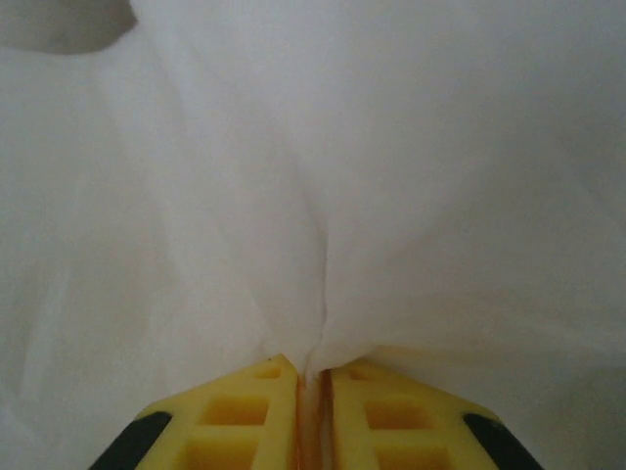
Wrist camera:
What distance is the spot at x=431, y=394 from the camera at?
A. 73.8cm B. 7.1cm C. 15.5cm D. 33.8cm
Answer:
B. 7.1cm
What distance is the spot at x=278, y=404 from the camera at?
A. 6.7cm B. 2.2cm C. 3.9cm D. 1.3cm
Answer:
A. 6.7cm
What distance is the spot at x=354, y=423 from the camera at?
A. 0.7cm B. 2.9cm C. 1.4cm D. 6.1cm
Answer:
D. 6.1cm
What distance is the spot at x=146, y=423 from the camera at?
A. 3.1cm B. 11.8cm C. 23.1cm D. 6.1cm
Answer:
D. 6.1cm
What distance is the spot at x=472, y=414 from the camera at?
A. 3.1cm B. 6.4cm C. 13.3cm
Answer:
B. 6.4cm
